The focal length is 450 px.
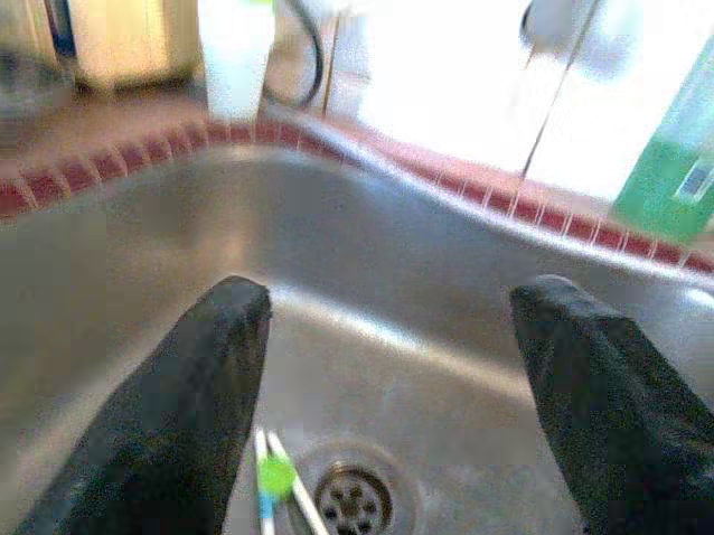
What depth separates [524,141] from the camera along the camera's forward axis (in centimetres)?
37.5

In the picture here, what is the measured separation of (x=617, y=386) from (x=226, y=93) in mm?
332

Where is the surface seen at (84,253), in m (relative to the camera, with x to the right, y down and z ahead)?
(-0.157, -0.008, 0.258)

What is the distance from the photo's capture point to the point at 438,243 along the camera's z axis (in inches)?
13.12

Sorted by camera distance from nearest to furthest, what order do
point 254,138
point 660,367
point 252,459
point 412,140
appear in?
point 660,367, point 252,459, point 254,138, point 412,140

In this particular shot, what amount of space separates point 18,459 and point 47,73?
21.8cm

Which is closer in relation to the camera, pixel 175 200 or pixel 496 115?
pixel 175 200

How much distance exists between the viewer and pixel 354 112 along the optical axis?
409mm

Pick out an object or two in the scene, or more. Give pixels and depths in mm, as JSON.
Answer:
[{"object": "drain", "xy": [350, 501], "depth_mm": 288}]

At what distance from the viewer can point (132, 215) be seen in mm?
285

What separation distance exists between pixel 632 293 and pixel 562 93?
0.165 m

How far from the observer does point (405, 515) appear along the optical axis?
11.31 inches

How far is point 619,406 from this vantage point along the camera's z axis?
65mm

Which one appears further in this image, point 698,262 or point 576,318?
point 698,262

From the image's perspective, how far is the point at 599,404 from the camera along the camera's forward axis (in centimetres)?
7.0

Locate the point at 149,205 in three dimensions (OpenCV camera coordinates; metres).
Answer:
(-0.137, -0.041, 0.295)

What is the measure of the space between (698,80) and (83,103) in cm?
40.8

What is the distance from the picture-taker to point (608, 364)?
68 millimetres
